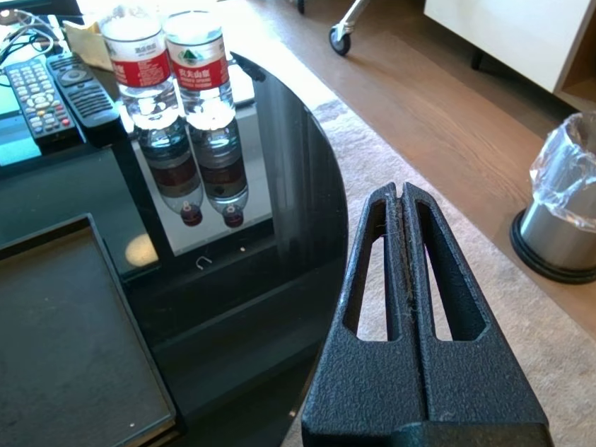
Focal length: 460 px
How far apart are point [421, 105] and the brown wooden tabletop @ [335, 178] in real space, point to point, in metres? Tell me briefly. I can't spot any brown wooden tabletop.
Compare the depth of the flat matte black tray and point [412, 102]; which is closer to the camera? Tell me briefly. The flat matte black tray sits closer.
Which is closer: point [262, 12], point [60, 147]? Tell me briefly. The closer one is point [60, 147].
